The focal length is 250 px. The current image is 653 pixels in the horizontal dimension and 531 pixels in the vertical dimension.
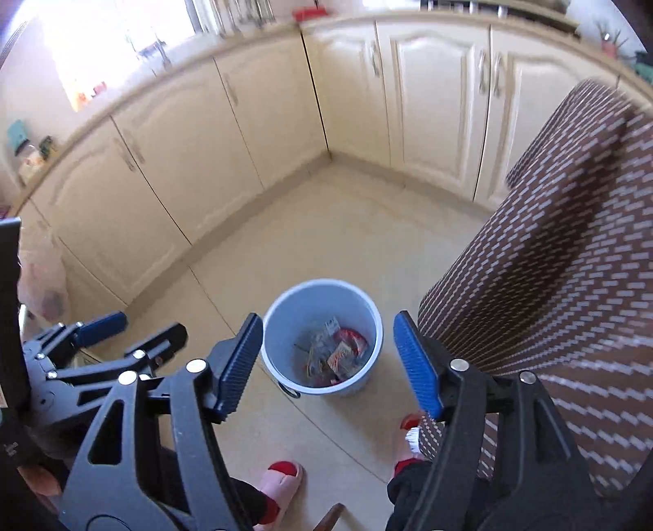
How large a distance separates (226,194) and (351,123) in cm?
65.0

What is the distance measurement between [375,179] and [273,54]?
0.778 meters

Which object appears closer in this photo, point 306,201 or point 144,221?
point 144,221

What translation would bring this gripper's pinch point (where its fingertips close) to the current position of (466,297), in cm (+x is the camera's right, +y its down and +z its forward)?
(15.9, 1.7, 12.8)

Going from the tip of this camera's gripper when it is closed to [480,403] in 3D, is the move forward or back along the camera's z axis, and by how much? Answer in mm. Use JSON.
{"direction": "back", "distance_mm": 77}

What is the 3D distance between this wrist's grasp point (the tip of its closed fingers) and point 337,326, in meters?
0.509

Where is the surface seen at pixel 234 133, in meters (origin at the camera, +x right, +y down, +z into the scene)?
(-0.383, -0.484, 0.902)

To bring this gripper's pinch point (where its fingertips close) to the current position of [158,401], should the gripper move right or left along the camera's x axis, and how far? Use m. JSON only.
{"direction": "left", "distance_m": 0.058}

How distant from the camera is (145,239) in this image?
32.58 inches

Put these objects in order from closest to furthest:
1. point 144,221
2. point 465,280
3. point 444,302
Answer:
1. point 465,280
2. point 444,302
3. point 144,221

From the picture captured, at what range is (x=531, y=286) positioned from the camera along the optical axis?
0.567 feet

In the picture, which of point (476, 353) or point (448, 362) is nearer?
point (448, 362)

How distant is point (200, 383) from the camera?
0.067 m

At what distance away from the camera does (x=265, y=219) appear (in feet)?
3.808

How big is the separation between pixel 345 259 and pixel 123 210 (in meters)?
0.877

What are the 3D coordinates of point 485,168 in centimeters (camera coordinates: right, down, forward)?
(55.1, -29.4, 72.3)

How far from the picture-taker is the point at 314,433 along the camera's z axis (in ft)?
1.763

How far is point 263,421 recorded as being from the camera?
57.3cm

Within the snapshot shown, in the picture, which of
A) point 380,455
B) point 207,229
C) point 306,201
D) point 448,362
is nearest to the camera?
point 448,362

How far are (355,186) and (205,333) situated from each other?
93.0cm

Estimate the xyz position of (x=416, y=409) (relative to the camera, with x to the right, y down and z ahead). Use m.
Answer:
(0.230, 0.407, 0.532)

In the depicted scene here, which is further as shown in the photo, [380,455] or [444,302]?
[380,455]

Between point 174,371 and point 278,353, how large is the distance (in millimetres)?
515

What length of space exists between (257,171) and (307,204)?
0.281m

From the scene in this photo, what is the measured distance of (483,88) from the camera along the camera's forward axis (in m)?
0.529

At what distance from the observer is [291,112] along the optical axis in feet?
3.392

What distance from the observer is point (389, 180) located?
1.168 metres
